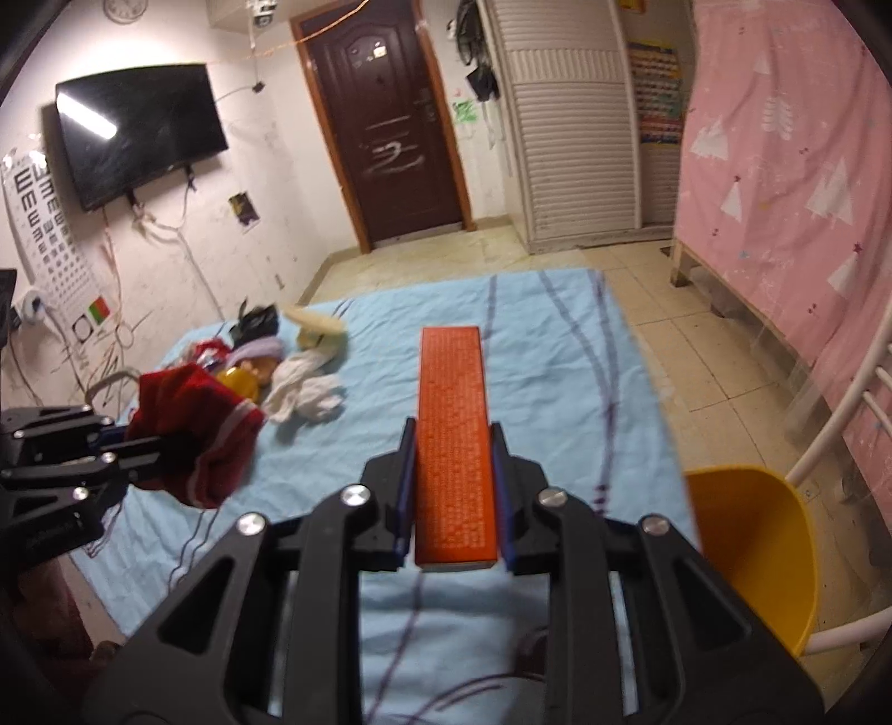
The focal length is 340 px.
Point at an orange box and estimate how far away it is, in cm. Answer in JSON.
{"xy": [456, 537], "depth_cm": 8.9}
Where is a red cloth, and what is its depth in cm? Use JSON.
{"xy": [178, 399], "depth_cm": 11.6}
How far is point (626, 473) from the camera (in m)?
0.16
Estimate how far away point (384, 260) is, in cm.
239.5
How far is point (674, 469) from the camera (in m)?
0.15
